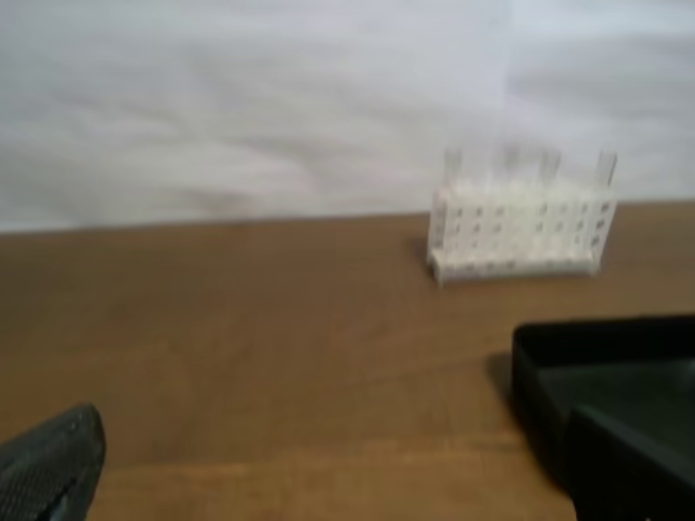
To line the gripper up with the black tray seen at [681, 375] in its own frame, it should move 26.1 cm right and 16.8 cm down.
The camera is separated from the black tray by 36.4 cm.
